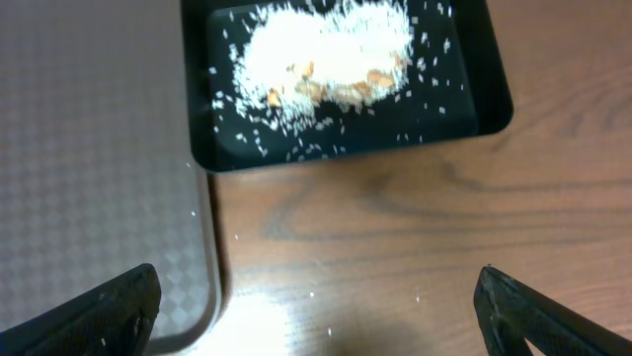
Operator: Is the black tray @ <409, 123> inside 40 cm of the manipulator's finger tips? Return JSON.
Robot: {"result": true}
